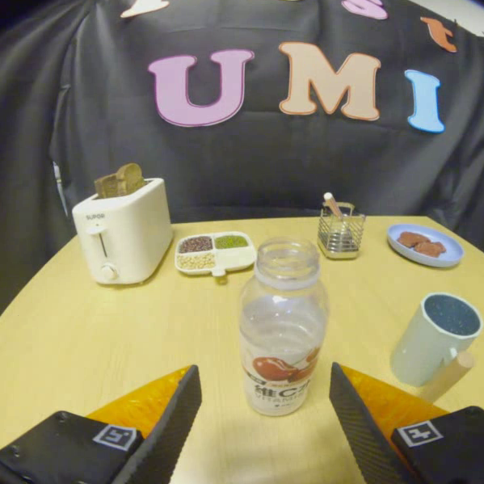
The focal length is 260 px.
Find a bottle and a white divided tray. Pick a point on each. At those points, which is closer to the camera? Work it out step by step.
Bottle: at (284, 303), depth ≈ 14.7 cm
White divided tray: at (230, 258), depth ≈ 46.5 cm
Comparison: 14.7 < 46.5
Closer: bottle
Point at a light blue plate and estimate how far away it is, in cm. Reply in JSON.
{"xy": [446, 260], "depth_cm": 48.0}
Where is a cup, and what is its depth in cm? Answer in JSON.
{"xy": [446, 323], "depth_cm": 26.2}
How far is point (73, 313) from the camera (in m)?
0.329
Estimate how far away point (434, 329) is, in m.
0.211
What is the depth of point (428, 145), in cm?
74.6
